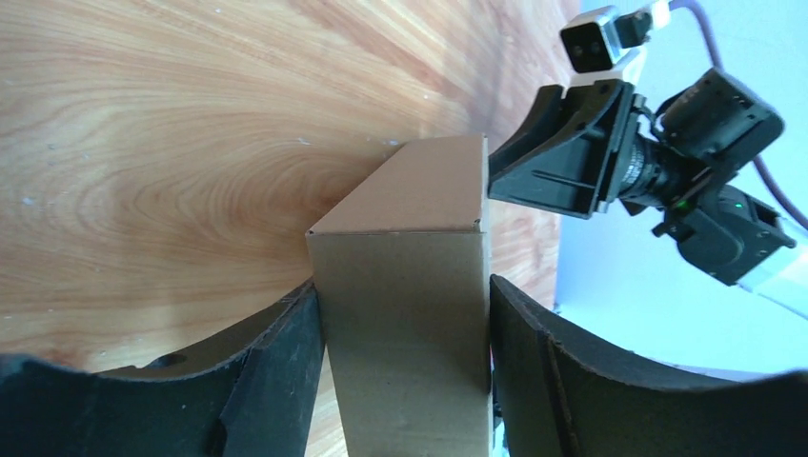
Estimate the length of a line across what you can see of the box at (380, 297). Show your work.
Real size ≈ 5.0 cm
Edges: (320, 299), (488, 295)
Size in pixels = √((488 - 320)² + (299 - 295)²) = 168 px
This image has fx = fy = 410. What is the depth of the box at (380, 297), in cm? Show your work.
Distance = focal length × real size / size in pixels = 410 × 5.0 / 168 = 12.2 cm
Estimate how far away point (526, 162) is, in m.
0.28
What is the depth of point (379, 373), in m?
0.13
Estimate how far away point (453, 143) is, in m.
0.25
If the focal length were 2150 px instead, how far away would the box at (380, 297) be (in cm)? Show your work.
Distance = focal length × real size / size in pixels = 2150 × 5.0 / 168 = 64.0 cm
